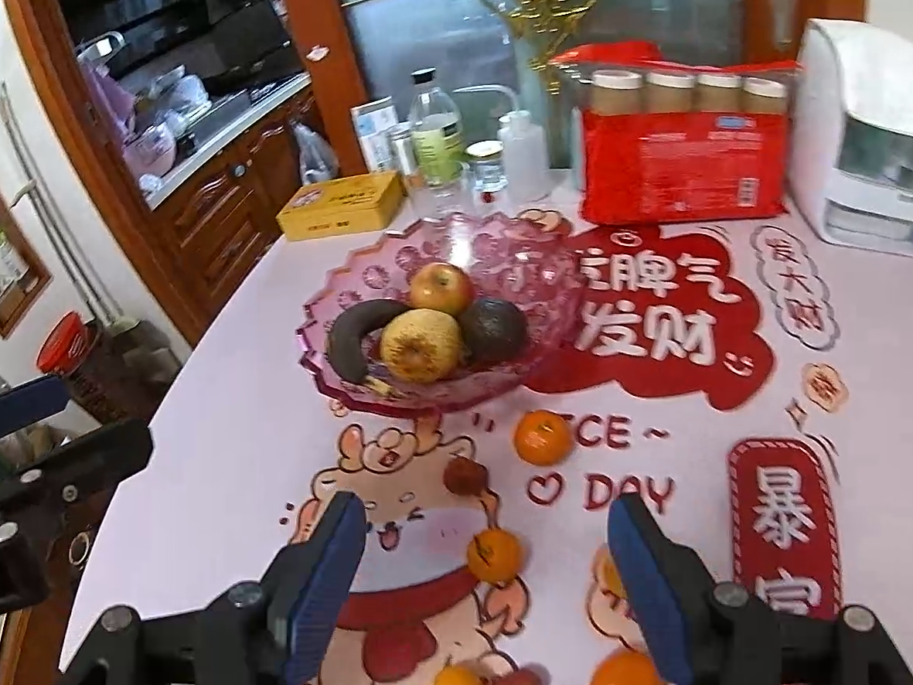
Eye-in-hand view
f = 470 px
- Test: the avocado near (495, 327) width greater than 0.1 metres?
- no
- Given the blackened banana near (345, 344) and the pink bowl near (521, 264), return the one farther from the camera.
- the pink bowl
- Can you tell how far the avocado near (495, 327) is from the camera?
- 0.411 metres
